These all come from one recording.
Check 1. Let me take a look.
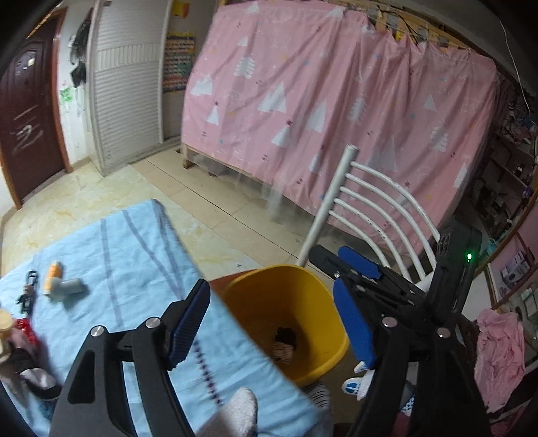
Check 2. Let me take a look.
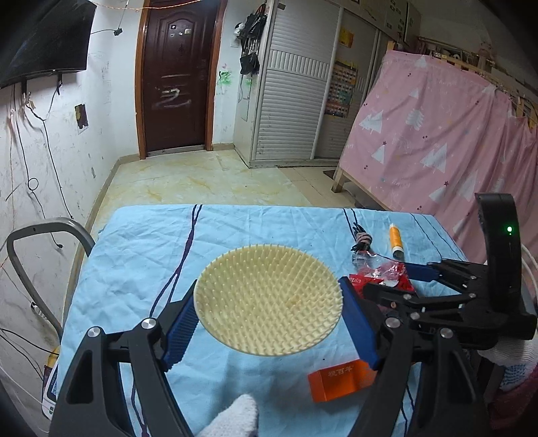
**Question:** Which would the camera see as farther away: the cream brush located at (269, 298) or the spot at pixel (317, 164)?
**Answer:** the spot at pixel (317, 164)

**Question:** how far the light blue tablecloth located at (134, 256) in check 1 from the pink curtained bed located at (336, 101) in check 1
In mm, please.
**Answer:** ~1124 millimeters

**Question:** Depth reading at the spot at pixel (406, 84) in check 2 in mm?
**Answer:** ~1029 millimeters

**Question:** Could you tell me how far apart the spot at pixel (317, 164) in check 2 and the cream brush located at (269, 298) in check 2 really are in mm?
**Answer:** ~2435 millimeters

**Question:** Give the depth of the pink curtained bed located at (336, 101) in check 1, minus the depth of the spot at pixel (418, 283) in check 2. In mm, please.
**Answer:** 707 millimeters

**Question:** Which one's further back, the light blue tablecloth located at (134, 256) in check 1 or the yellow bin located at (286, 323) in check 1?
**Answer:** the yellow bin

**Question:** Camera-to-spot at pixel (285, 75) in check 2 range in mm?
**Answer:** ~1502 millimeters

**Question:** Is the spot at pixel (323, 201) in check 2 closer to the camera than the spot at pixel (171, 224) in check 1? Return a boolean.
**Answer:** false

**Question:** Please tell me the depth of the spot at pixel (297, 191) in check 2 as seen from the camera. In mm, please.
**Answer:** ~1833 millimeters

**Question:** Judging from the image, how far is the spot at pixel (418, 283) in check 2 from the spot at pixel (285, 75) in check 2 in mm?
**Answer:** ~1960 millimeters

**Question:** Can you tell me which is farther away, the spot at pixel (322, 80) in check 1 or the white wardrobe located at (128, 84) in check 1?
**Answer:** the white wardrobe located at (128, 84) in check 1

